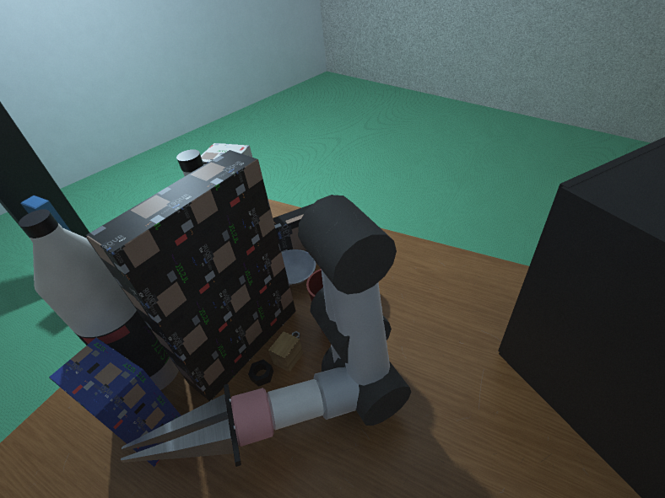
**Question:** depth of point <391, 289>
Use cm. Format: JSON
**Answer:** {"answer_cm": 69.3}

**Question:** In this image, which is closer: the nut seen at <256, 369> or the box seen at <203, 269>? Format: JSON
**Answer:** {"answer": "box"}

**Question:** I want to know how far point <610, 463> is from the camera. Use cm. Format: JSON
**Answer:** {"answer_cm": 45.6}

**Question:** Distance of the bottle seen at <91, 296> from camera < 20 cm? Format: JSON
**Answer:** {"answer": false}

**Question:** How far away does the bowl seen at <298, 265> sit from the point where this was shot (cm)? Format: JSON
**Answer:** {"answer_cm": 75.5}

